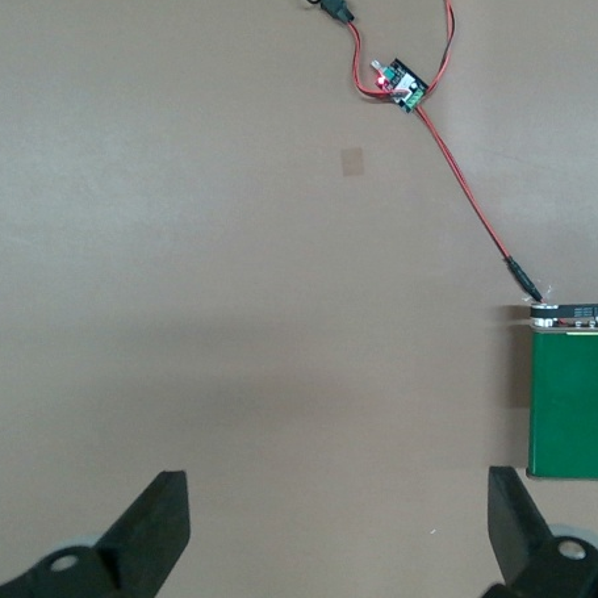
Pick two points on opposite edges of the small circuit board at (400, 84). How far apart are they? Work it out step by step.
Real size ~ 6.7 cm
Opposite edges: (373, 60), (420, 101)
Size in the image = sqrt((420 - 373)**2 + (101 - 60)**2) = 62 px
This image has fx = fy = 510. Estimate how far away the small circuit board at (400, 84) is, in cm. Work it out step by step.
Depth = focal length * real size / size in the image = 510 * 6.7 / 62 = 55.1 cm
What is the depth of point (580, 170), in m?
0.552
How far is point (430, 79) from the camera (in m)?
0.549
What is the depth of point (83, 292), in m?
0.587
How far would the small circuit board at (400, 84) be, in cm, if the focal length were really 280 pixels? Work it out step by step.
Depth = focal length * real size / size in the image = 280 * 6.7 / 62 = 30.3 cm
